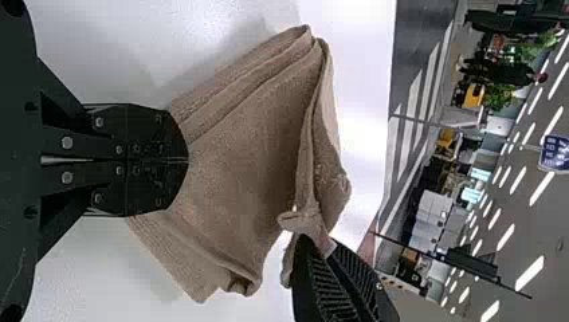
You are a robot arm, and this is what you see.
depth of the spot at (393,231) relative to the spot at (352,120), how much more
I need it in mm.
6450 mm.
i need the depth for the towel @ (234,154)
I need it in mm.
225 mm.
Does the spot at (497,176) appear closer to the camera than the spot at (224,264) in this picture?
No.
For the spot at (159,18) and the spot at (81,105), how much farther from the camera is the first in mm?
50 mm.
